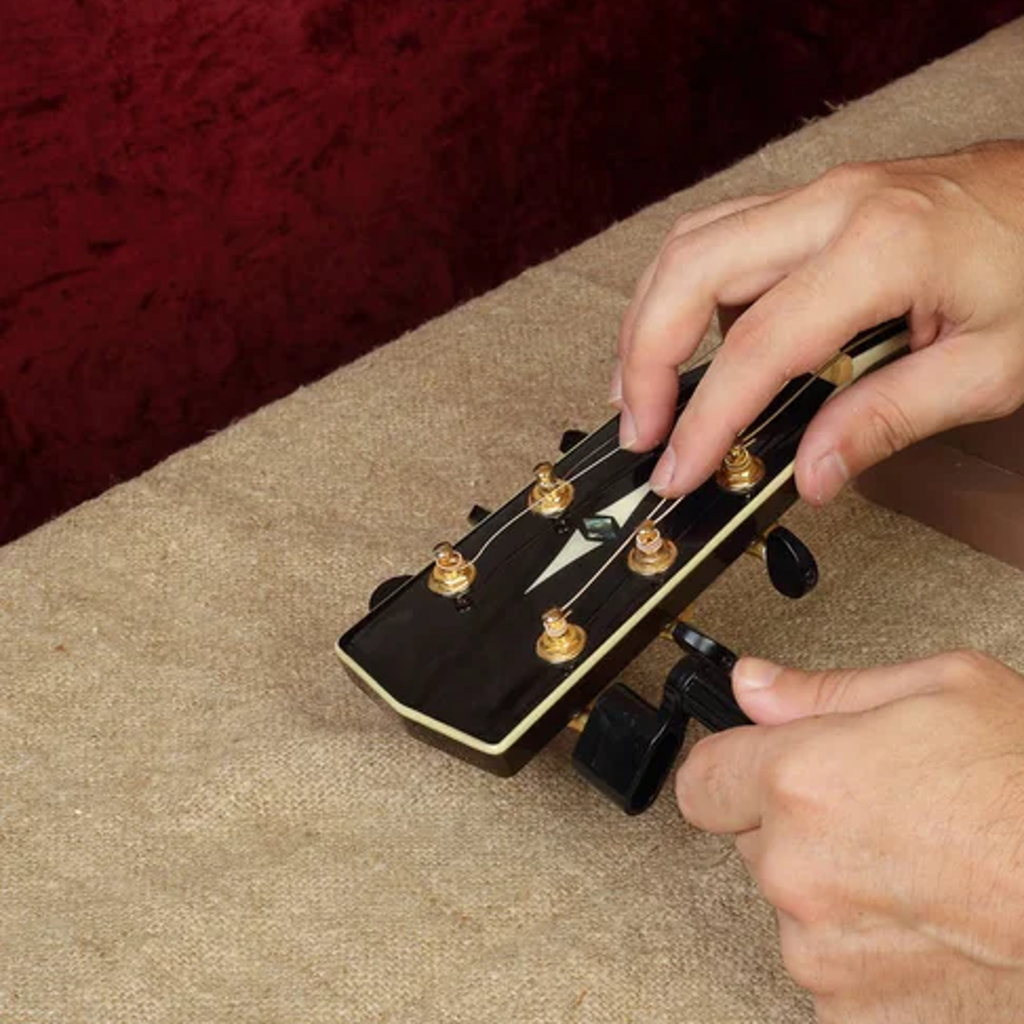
distance camera to the white inlay marker at (x=591, y=546) = 85 cm
farther of point (x=220, y=664) and point (x=487, y=978) = point (x=220, y=664)
the brown wooden support block at (x=1022, y=479) camera distance = 92 cm
estimated 3D distance, the white inlay marker at (x=591, y=546) to the brown wooden support block at (x=1022, y=479) = 16 cm
the black guitar headstock at (x=595, y=599) depth = 83 cm
depth reading for point (x=30, y=966) = 82 cm
